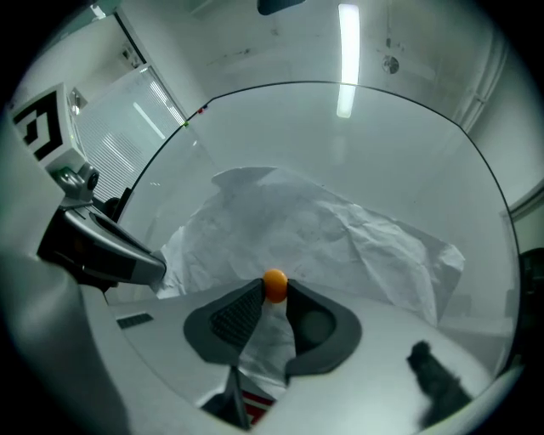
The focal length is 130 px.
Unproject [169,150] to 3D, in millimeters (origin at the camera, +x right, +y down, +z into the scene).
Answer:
(-316, -200, 300)

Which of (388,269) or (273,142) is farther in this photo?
(273,142)

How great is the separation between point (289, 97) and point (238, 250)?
414mm

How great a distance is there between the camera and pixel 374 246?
102 mm

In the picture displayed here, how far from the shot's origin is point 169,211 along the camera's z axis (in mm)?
179

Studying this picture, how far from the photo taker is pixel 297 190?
5.67 inches

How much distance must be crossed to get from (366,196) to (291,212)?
0.087 m

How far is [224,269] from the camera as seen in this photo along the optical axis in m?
0.120

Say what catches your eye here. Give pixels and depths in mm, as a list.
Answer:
- small orange magnet (275,285): 106 mm

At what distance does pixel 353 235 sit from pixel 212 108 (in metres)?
0.622

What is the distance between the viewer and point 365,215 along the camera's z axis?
0.381 feet

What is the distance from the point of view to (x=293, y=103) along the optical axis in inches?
10.23

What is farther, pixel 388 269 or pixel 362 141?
pixel 362 141

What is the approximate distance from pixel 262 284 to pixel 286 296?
0.083 ft

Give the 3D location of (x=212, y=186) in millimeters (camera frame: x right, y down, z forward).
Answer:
(-92, -45, 178)

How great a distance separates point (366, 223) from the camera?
0.113 meters

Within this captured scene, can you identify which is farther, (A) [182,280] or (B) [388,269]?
(A) [182,280]

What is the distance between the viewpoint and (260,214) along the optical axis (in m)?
0.141
